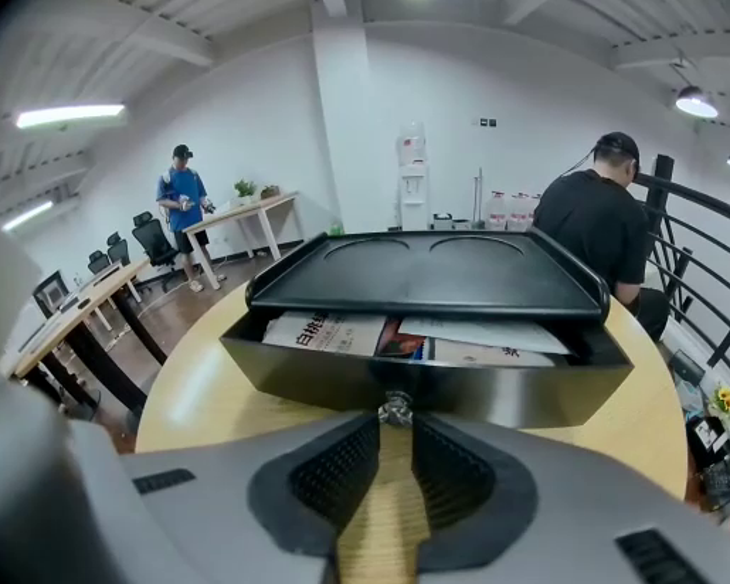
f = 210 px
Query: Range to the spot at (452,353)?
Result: 0.11 m.
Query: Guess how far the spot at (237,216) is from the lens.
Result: 1.88 m.
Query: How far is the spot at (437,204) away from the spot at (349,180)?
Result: 1.12 m.
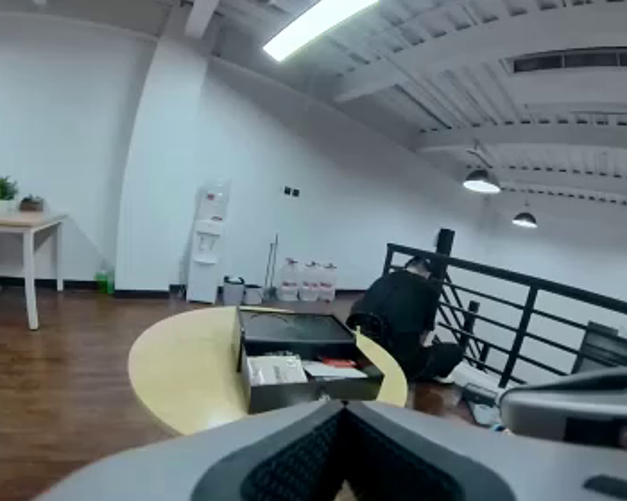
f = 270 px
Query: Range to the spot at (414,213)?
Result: 4.56 m.
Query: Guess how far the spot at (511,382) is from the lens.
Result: 1.63 m.
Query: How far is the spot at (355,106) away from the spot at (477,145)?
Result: 1.88 m.
